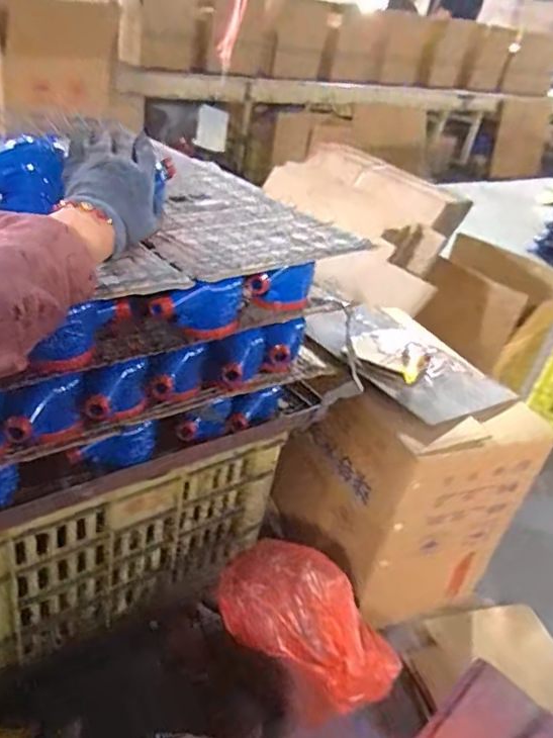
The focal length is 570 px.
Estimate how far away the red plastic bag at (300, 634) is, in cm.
85.3
